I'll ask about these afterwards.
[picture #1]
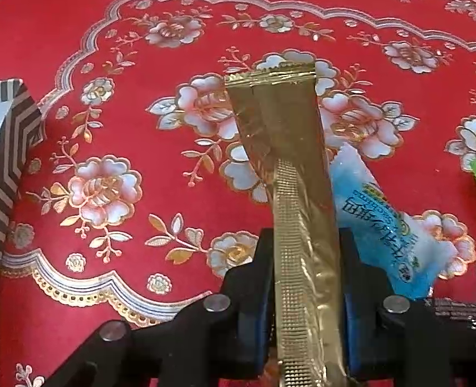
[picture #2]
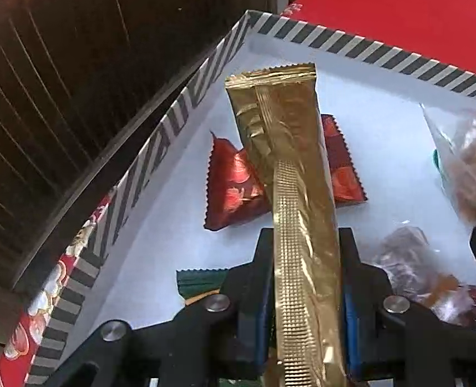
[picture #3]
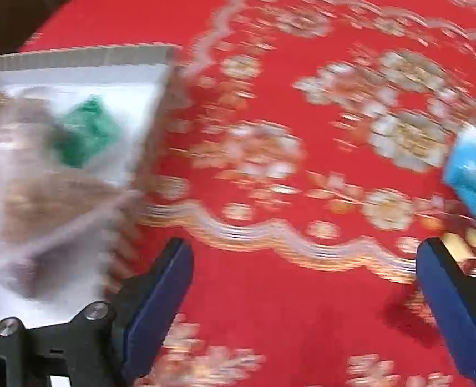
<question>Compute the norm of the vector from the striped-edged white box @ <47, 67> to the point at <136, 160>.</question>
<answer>Around 15 centimetres.</answer>
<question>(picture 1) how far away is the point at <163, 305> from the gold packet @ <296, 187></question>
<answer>My estimate is 10 centimetres.</answer>
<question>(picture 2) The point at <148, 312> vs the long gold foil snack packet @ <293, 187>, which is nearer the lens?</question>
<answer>The long gold foil snack packet @ <293, 187>, by the look of it.</answer>
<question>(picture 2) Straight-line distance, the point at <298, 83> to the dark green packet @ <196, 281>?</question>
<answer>Roughly 10 centimetres in a straight line.</answer>
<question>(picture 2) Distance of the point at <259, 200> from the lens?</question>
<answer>Maybe 16 centimetres.</answer>
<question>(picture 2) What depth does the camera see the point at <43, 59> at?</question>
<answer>Roughly 31 centimetres.</answer>
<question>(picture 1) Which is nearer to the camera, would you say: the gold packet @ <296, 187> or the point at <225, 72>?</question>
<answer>That's the gold packet @ <296, 187>.</answer>
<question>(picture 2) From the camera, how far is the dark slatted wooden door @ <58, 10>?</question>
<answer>Approximately 29 centimetres.</answer>
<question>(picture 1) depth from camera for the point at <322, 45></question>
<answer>25 centimetres.</answer>
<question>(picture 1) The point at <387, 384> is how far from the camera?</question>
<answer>I'd estimate 13 centimetres.</answer>
